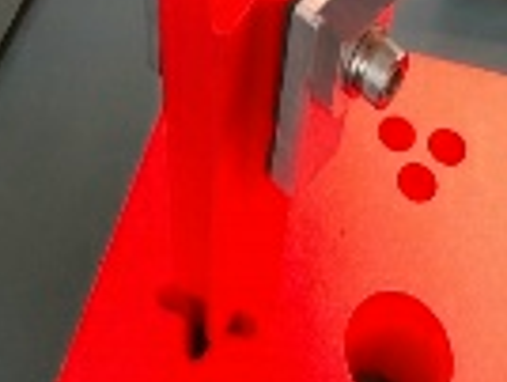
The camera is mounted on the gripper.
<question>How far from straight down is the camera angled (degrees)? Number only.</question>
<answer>39</answer>
